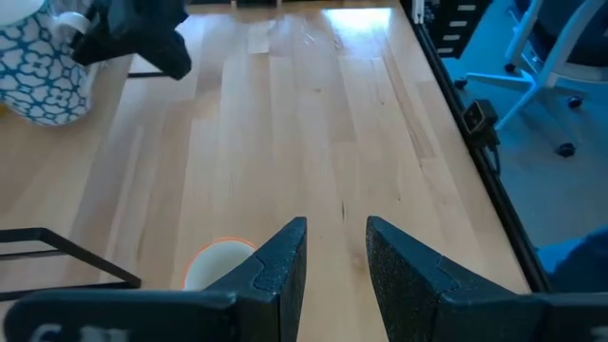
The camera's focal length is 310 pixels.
Question: What is the depth gap between the gripper fingertips and the mug located at (224, 255), along the approach direction only?
Answer: About 0.180m.

Question: Measure the sideways offset of the mug located at (224, 255) from the jaws.
Answer: 0.098m to the left.

Question: In the robot's wrist image, does the tool tip move up or down to aim at the mug located at (224, 255)?
Answer: Down.

